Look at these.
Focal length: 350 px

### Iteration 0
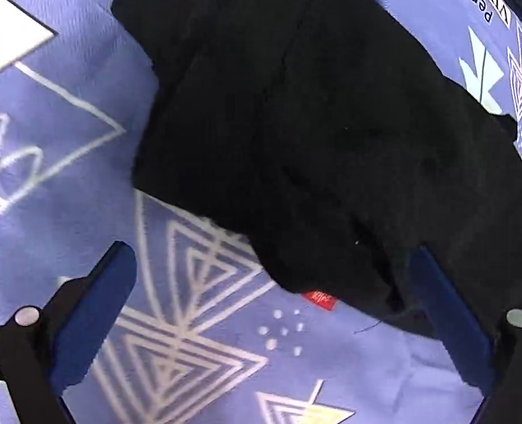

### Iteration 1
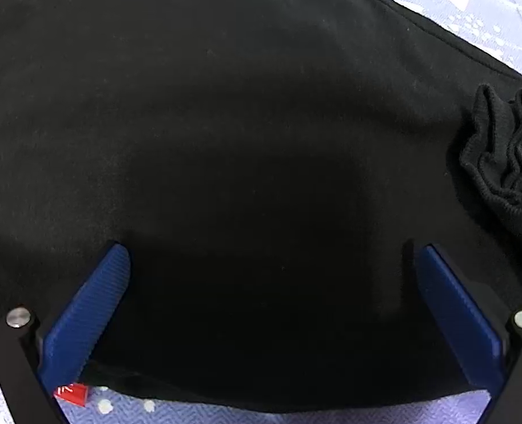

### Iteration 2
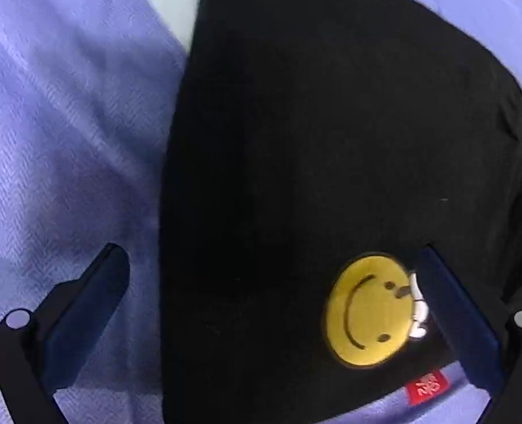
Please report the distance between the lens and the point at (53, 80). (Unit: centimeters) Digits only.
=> 11.1
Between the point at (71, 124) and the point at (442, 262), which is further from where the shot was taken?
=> point at (71, 124)
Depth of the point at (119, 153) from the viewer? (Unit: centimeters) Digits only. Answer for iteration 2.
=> 12.4
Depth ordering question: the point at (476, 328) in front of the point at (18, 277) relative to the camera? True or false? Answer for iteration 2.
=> true
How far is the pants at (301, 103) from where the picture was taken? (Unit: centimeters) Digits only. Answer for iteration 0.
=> 15.9
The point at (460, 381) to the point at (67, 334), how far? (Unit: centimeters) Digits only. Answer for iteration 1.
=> 13.2
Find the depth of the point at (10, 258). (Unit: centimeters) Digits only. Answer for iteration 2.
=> 10.8
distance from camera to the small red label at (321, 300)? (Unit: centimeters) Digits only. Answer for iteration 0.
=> 19.2
